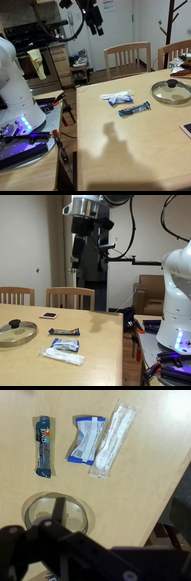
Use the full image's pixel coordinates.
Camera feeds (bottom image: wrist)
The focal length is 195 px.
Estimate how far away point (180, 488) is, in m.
0.903
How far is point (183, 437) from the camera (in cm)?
49.4
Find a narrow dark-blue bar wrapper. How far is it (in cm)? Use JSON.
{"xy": [43, 448], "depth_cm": 50.8}
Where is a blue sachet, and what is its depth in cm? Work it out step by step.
Location: (87, 439)
Opposite edges: (82, 463), (91, 416)
Apparent size = √((91 - 82)² + (463 - 416)²) = 48 px
True size ≈ 12.7 cm
Distance from the camera = focal length · true size / apparent size = 195 · 12.7 / 48 = 51.6 cm
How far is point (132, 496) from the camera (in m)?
0.595
